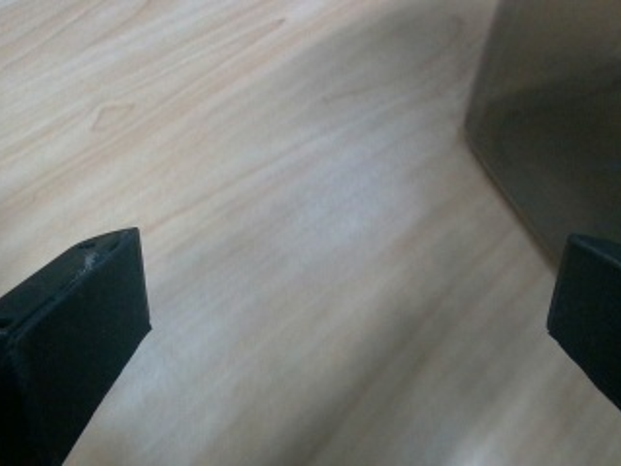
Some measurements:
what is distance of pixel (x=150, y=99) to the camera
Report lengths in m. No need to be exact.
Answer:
0.19
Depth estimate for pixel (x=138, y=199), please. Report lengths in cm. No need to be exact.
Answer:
17
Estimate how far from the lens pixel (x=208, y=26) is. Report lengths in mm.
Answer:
220
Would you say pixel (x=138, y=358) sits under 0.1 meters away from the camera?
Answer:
No
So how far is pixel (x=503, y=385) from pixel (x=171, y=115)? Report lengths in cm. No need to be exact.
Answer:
17
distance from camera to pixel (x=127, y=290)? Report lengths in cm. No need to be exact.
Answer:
8
